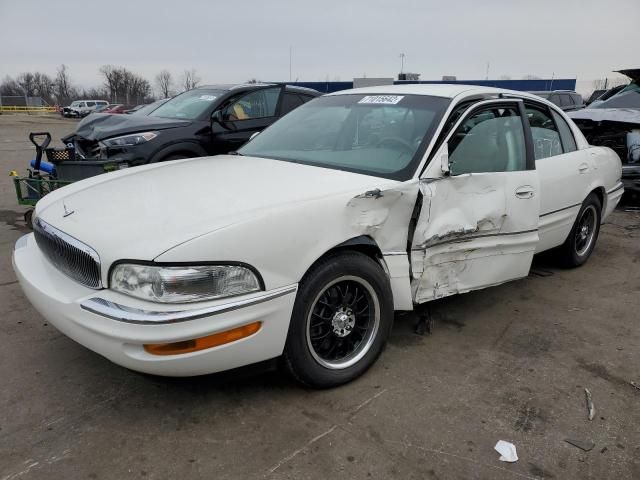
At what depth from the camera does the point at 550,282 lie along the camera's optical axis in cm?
464

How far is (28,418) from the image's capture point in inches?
98.7

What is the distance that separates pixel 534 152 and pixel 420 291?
5.30ft

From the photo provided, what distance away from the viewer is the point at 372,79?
22375mm

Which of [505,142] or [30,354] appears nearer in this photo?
[30,354]

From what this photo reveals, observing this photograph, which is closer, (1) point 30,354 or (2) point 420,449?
(2) point 420,449

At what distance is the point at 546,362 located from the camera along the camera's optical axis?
3199mm

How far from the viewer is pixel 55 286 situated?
2555mm

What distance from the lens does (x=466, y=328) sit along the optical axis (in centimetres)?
365

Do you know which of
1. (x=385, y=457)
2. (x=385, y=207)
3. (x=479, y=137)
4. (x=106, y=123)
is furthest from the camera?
(x=106, y=123)

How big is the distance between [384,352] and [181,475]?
1507mm

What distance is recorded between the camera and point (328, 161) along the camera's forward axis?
3.28 metres

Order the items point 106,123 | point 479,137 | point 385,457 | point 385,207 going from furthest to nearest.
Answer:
1. point 106,123
2. point 479,137
3. point 385,207
4. point 385,457

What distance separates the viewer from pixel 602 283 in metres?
4.64

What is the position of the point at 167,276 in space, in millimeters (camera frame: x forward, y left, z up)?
(2180, 651, -156)

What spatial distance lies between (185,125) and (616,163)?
482 centimetres

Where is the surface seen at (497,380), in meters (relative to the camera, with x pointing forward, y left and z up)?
(2.97, -1.03, -0.82)

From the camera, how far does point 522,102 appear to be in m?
3.96

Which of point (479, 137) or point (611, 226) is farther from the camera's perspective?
point (611, 226)

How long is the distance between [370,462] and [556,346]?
5.94 feet

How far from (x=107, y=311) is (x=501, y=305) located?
305cm

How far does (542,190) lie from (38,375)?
3724 mm

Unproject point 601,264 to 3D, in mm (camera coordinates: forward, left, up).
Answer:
(5215, -2875, -250)
